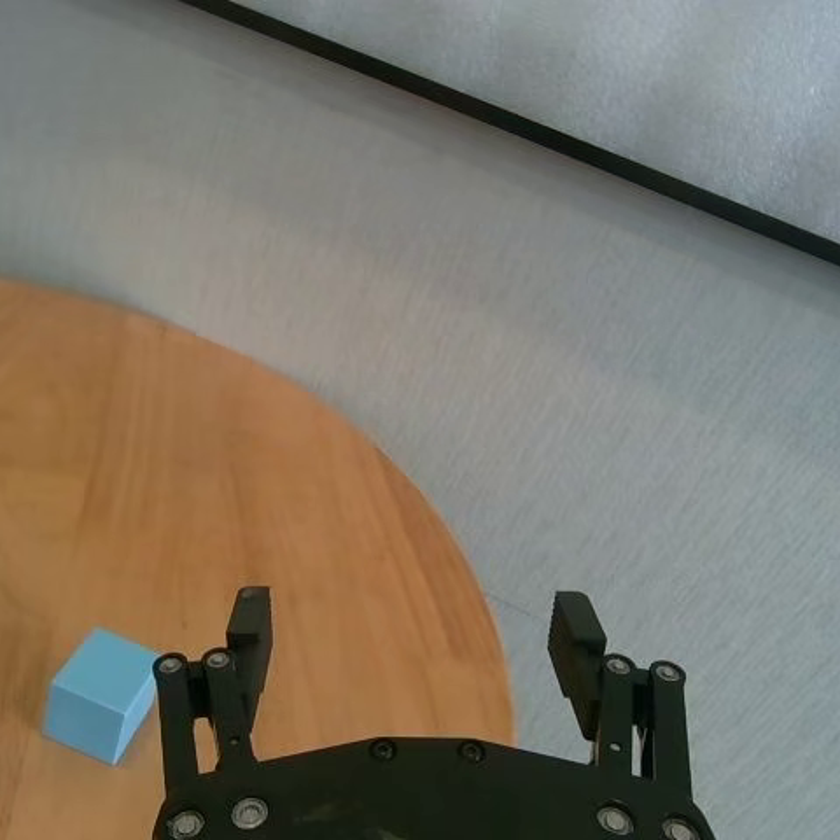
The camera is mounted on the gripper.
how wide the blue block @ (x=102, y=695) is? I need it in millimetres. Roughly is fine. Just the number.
35

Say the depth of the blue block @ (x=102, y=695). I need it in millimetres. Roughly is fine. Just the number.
244

